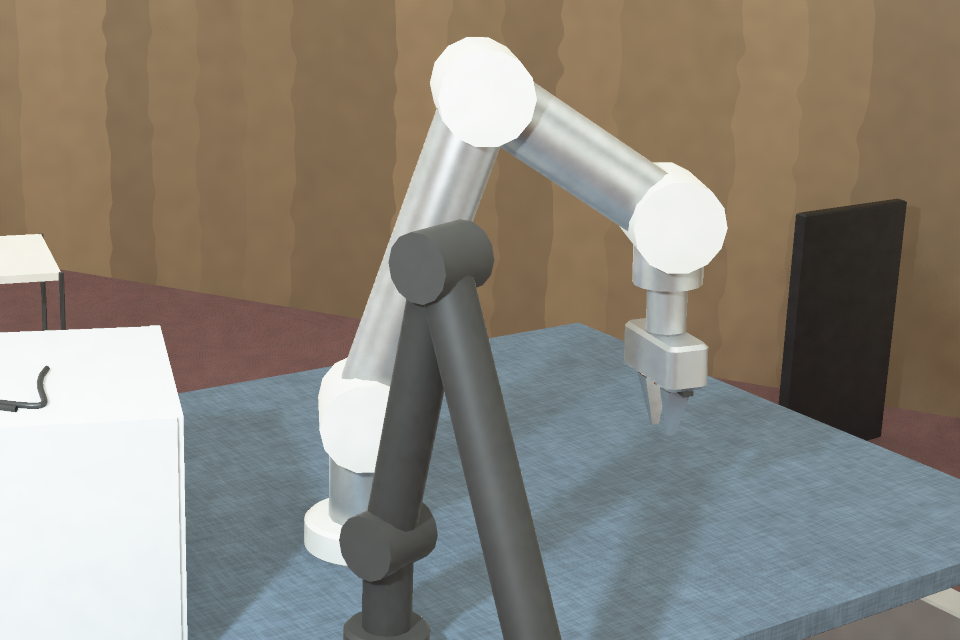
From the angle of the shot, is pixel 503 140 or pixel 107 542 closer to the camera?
pixel 107 542

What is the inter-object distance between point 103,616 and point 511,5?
134.16 inches

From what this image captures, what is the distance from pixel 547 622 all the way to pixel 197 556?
51.9 cm

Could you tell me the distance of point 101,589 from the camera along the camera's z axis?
4.696ft

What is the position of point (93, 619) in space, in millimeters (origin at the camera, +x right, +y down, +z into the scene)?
(-337, 261, 1437)

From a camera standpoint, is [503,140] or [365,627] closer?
[365,627]

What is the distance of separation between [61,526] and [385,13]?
3.547 metres

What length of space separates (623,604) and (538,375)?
711 millimetres

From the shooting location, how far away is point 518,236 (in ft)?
15.725

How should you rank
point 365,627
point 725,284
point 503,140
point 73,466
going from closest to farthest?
1. point 73,466
2. point 365,627
3. point 503,140
4. point 725,284

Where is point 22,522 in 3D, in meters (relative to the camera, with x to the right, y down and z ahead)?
(-0.388, 0.172, 1.396)

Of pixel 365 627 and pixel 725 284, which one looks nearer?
pixel 365 627

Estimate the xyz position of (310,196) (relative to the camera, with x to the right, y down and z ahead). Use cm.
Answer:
(-51.9, -37.8, 504.6)

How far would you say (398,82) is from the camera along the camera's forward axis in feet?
15.834

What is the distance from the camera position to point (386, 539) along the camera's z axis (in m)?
1.439

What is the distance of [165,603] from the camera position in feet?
4.759

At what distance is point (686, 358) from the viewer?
5.490ft

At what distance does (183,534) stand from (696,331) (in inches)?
130.75

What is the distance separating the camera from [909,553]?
1.783 m

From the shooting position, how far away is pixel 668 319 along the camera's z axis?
5.572 ft

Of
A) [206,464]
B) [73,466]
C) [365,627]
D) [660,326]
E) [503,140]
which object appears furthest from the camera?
[206,464]

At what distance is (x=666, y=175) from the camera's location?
166.0 cm

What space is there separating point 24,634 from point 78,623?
0.151ft
